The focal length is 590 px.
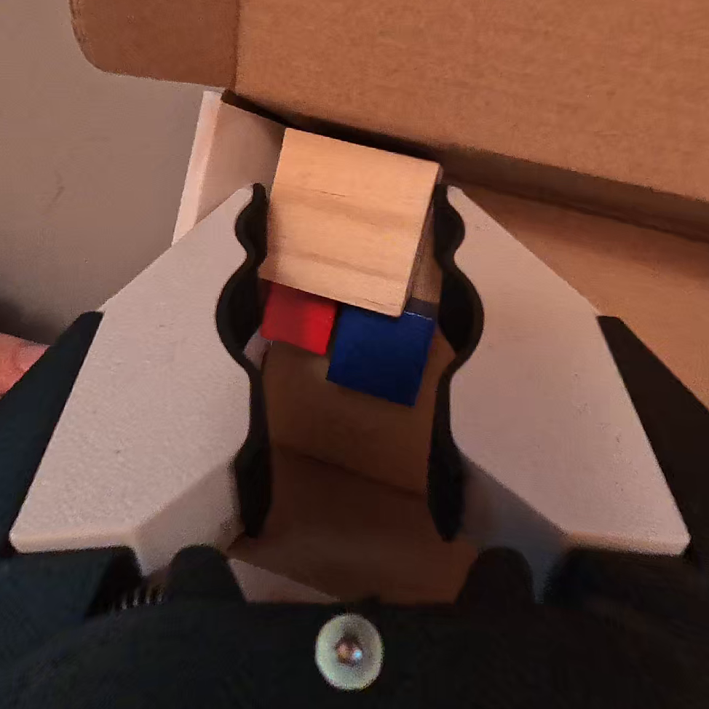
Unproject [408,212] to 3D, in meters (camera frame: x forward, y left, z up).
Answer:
(0.137, -0.013, 0.036)

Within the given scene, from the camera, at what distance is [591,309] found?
9.4cm

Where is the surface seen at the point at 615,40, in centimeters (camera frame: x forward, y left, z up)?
(9.3, -4.5, 5.5)

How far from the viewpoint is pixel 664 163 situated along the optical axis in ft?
0.34

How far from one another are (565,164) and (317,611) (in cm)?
9.0

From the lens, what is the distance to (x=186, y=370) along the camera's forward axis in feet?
0.27

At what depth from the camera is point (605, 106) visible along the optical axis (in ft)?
0.33

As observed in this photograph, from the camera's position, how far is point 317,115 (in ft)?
0.39

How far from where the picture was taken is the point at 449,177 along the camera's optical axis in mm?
157

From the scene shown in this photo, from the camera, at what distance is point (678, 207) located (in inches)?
4.67

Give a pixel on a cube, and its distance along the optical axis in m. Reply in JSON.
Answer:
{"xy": [350, 228], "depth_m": 0.140}

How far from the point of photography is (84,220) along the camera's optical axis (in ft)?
0.64
